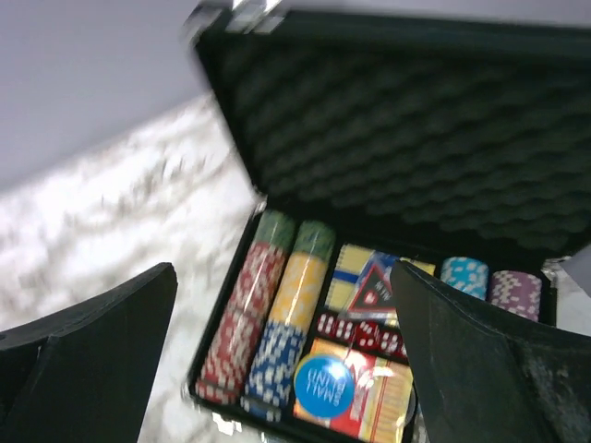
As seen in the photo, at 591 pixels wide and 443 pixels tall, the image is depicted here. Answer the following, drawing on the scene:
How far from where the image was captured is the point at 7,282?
0.437m

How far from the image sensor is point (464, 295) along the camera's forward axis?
0.104 metres

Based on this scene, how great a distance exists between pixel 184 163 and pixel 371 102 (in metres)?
0.317

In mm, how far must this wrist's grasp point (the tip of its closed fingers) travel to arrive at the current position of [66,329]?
82

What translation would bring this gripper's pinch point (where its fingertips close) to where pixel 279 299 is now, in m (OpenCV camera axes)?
(-0.011, 0.051, 0.190)

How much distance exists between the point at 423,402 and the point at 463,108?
17.1 centimetres

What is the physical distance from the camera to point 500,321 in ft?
0.273

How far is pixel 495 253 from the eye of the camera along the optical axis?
33.2cm

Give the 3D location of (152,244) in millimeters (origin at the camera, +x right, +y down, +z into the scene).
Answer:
(-174, 25, 434)

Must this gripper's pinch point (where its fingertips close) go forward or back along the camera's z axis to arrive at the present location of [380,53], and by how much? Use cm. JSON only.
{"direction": "forward", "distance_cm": 4.8}

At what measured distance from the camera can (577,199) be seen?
0.254 metres

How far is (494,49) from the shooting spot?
0.174 metres

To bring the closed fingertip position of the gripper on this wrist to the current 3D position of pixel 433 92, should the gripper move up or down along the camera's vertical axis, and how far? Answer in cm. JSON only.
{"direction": "up", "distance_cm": 9.6}

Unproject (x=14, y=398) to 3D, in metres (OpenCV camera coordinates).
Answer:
(-0.052, 0.032, 0.065)

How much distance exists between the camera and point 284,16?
0.653 ft

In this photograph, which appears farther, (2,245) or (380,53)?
(2,245)

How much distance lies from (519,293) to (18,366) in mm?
344

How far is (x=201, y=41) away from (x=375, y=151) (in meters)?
0.144

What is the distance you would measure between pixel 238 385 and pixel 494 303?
9.29 inches

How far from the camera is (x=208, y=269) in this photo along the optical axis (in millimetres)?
410

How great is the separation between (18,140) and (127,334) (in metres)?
0.483

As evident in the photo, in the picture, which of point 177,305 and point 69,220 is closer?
point 177,305

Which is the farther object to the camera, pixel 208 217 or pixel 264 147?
pixel 208 217

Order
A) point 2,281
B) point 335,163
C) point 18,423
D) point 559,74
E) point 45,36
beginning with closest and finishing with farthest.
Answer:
point 18,423 < point 559,74 < point 335,163 < point 45,36 < point 2,281

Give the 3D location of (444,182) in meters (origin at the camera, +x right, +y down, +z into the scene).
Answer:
(0.116, -0.033, 0.287)

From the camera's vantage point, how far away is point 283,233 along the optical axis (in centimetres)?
36.8

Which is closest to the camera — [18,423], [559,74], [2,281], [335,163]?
[18,423]
